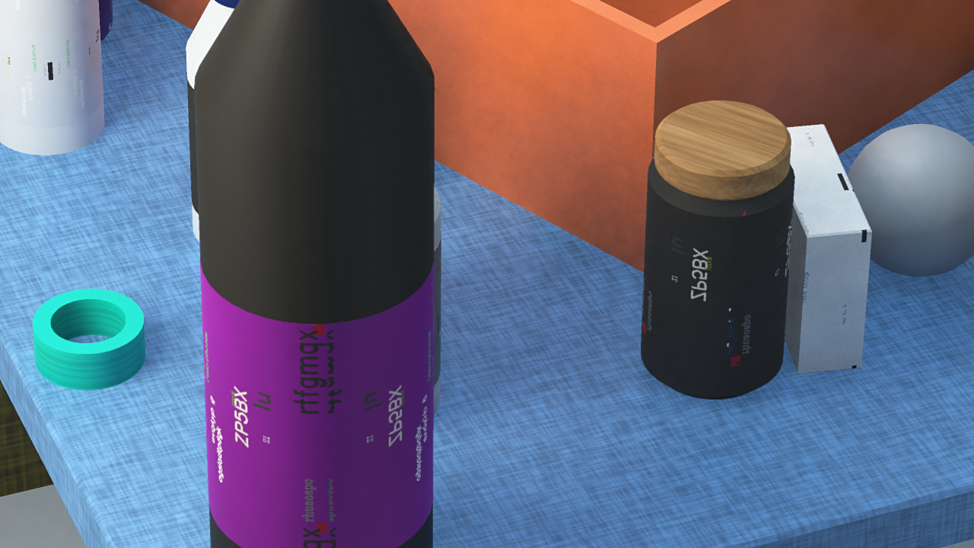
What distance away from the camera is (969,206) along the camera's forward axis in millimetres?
1777

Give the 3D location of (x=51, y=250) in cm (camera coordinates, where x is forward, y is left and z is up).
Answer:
(182.5, 19.2, 1.1)

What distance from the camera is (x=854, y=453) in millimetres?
1712

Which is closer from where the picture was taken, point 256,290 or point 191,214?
point 256,290

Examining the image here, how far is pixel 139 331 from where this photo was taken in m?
1.744

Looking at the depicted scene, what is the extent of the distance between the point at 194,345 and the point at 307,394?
0.238 meters

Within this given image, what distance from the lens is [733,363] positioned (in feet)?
5.654

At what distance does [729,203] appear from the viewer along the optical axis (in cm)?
168.0

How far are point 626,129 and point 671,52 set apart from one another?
1.76 inches

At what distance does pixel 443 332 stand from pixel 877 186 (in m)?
0.197

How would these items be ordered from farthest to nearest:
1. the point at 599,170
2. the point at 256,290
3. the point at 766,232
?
the point at 599,170
the point at 766,232
the point at 256,290

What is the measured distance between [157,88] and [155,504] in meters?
0.311

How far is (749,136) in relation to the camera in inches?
66.60

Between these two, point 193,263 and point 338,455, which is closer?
point 338,455

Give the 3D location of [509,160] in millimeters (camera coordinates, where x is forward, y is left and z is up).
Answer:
(1848, -10, 51)

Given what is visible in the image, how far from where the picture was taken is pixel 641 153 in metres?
1.783

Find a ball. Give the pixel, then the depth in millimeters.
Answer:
[918,199], 1771 millimeters

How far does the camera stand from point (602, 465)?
1.703m
